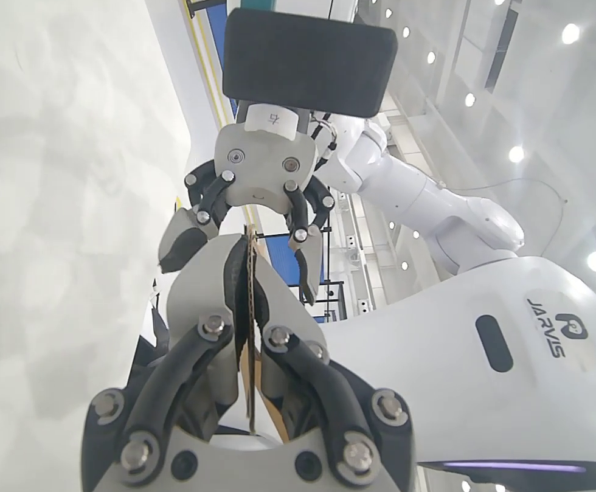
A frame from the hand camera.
Could you estimate how much farther the spot at (177, 31) is from the camera than the spot at (240, 188)? I need it in cm. Number only.
191.1
nearer the camera? the spot at (391, 266) or the spot at (58, 59)
spot at (58, 59)
How far from the camera would you say the spot at (330, 83) is? I need it in cm. Number only.
11.8
From where this photo was taken, how far away is the spot at (525, 118)? I need it in cm. Number only.
403.8
Report the depth value at the spot at (534, 447). I need it in cm. Number only.
31.1
Based on this photo, what's the distance between the spot at (525, 118) and the spot at (330, 83)? I need it in cm. Number only.
510.0
